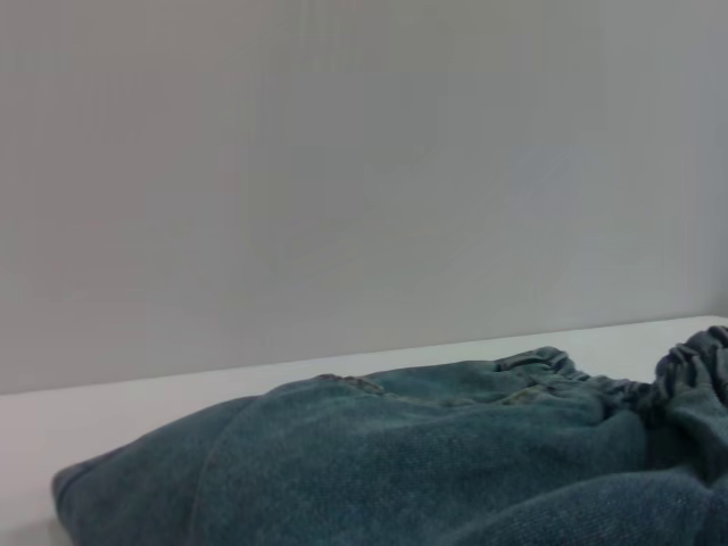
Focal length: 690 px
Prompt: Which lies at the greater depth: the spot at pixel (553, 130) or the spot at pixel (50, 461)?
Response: the spot at pixel (553, 130)

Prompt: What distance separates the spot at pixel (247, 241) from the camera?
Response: approximately 37.9 cm

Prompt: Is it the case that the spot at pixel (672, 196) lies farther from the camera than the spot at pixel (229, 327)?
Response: yes

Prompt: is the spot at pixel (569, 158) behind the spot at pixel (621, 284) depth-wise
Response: no

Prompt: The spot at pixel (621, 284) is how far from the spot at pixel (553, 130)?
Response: approximately 17.5 cm

